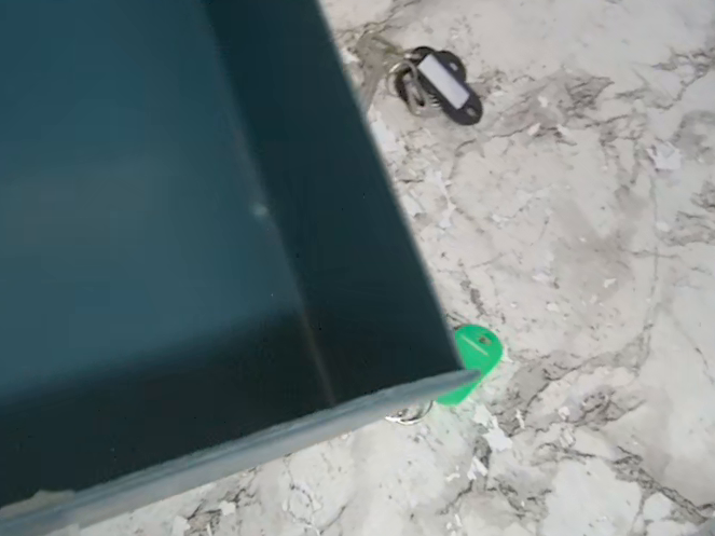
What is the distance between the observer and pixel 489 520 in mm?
306

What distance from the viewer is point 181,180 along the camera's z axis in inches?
7.94

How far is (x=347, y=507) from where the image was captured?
0.921 ft

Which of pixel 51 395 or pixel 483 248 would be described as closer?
pixel 51 395

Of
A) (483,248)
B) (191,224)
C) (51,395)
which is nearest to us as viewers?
(51,395)

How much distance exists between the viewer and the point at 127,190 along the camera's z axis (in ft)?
0.634

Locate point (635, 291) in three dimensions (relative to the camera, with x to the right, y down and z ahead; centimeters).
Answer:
(13.7, 1.1, 39.2)

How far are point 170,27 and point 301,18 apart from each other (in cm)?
5.4

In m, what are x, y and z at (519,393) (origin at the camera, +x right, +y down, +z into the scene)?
(0.069, 0.051, 0.337)

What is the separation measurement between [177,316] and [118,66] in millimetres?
72

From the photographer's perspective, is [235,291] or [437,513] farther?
[437,513]

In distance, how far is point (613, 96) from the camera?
17.54 inches

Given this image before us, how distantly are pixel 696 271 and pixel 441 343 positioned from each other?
0.299 meters

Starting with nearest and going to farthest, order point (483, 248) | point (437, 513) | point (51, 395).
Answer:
point (51, 395), point (437, 513), point (483, 248)

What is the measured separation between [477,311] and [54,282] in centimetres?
21.1

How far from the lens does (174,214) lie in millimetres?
198

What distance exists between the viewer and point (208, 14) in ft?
0.712

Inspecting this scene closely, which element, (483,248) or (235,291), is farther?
(483,248)

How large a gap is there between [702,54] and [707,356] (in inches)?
8.12

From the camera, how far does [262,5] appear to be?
0.635 feet

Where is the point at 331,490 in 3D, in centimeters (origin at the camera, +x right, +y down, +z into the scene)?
(-1.2, 7.9, 28.0)

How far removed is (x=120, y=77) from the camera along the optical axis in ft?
0.662

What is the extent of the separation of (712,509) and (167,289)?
0.285 metres
